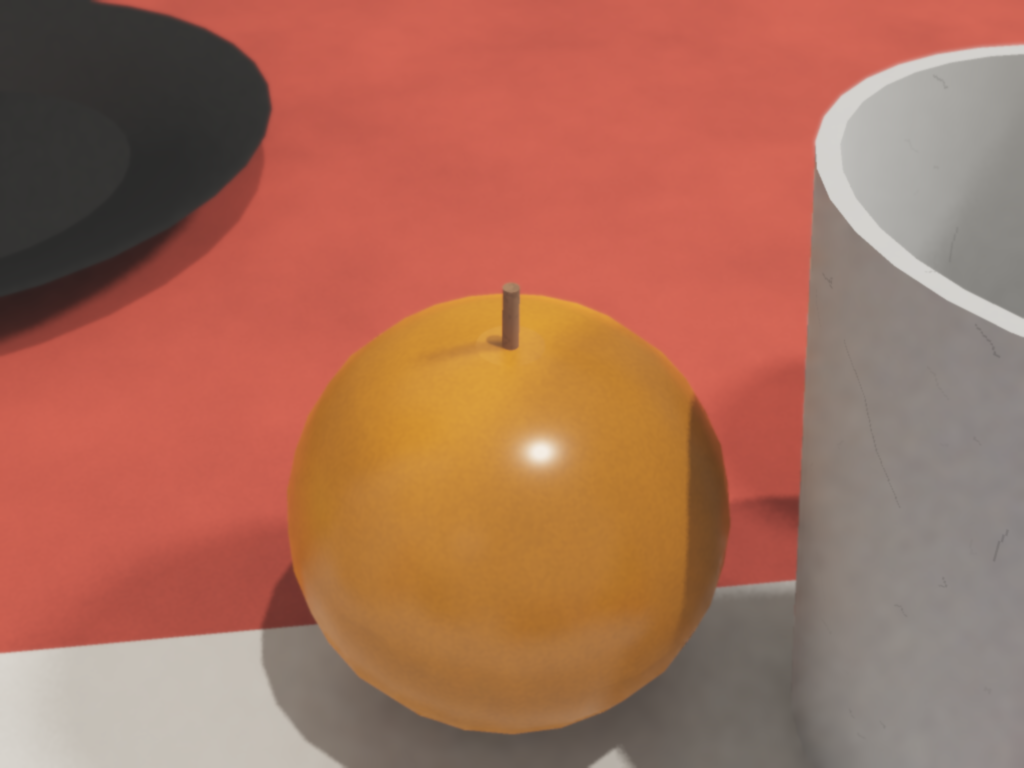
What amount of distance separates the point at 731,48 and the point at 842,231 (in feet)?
1.047

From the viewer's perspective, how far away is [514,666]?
0.545 feet

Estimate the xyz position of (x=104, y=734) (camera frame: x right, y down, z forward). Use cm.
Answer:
(-6.8, 5.8, 20.0)

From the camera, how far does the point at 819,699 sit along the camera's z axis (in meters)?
0.185

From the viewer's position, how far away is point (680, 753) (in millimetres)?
198

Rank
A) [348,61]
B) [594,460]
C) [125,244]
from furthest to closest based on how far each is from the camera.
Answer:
[348,61] > [125,244] > [594,460]

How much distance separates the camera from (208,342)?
290 mm

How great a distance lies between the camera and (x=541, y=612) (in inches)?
6.42

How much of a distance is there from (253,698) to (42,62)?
0.272 m

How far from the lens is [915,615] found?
15.1 centimetres

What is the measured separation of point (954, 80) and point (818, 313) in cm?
4.6

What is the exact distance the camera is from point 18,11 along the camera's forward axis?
410mm

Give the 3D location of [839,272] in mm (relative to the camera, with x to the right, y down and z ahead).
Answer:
(38, -13, 139)

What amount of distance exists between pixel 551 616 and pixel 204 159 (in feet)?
0.701

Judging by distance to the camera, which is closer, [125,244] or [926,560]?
[926,560]

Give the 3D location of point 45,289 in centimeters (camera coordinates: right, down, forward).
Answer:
(-11.9, -2.4, 30.7)

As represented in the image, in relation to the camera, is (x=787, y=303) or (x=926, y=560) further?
(x=787, y=303)

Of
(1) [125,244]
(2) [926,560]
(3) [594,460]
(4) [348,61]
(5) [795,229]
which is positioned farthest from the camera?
(4) [348,61]

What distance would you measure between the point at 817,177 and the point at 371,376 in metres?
0.071

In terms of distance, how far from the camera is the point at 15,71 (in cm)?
39.5

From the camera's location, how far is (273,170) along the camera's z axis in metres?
0.359

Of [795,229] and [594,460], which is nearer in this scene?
[594,460]

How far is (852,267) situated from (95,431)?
184 mm
